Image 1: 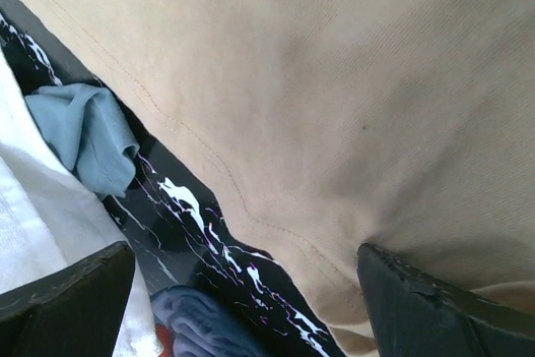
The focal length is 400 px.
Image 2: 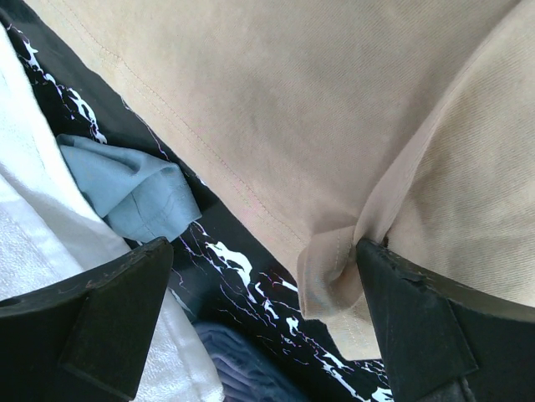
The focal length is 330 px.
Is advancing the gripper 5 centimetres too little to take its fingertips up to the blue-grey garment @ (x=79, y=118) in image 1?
Yes.
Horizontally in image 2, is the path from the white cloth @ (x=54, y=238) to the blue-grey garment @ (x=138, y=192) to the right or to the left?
right
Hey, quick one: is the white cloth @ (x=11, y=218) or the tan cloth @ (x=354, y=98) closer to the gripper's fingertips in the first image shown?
tan cloth
